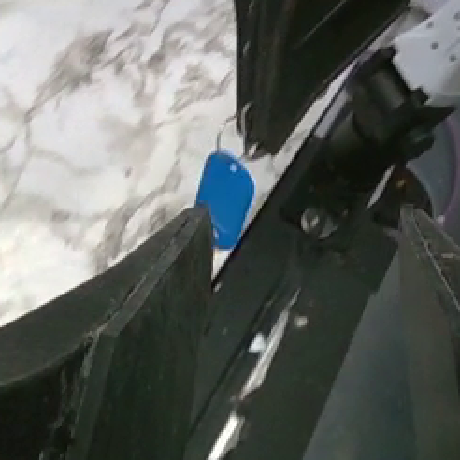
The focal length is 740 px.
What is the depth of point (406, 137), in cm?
63.0
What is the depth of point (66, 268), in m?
0.533
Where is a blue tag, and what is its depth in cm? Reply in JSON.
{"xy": [225, 189], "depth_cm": 25.9}
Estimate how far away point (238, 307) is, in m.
0.584
